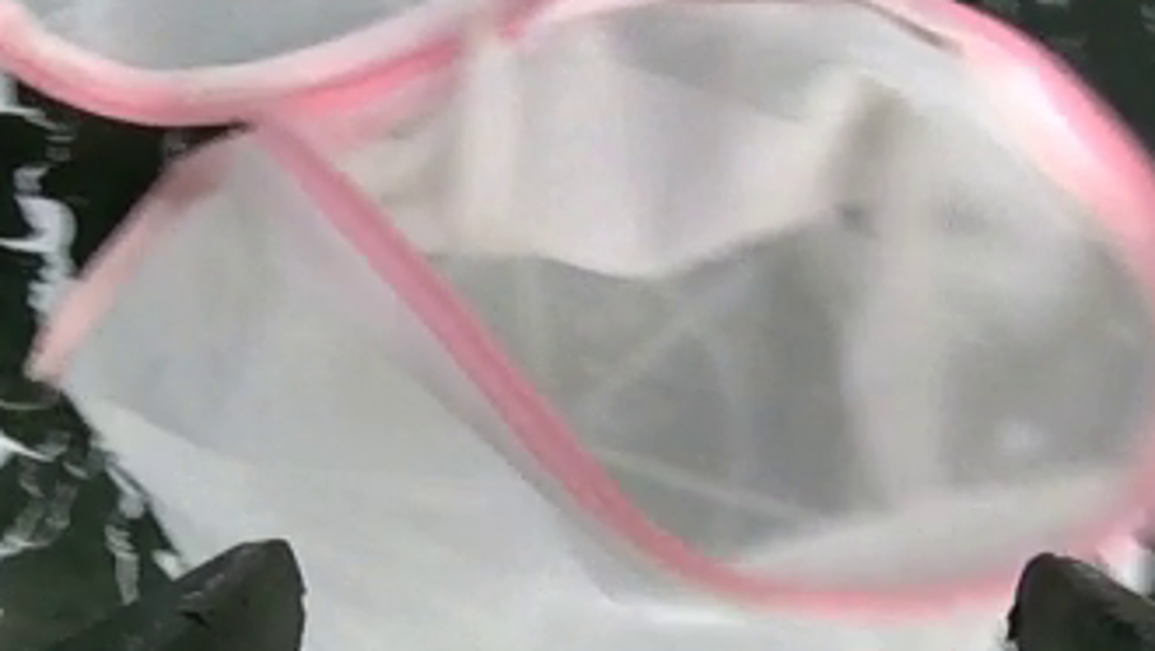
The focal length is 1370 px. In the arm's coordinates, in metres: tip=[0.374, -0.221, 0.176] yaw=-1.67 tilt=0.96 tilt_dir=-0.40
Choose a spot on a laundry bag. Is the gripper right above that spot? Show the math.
Laundry bag: pixel (663, 341)
Spot straight below the gripper: (381, 517)
Offset right in the picture: about 0.041 m
Offset up in the picture: about 0.035 m
Picture right, in the arm's axes = (cos(yaw), sin(yaw)) = (cos(-1.67), sin(-1.67)) = (-0.099, -0.995)
Picture up, in the arm's axes = (-sin(yaw), cos(yaw)) = (0.995, -0.099)
Move = offset right * picture right + offset up * picture up = 0.041 * (-0.099, -0.995) + 0.035 * (0.995, -0.099) = (0.031, -0.044) m
Goal = tip + move = (0.374, -0.221) + (0.031, -0.044) = (0.405, -0.265) m
Length of the move = sqrt(0.031^2 + (-0.044)^2) = 0.054 m
Lined up (within 0.02 m)? 0.054 >= 0.02, so no
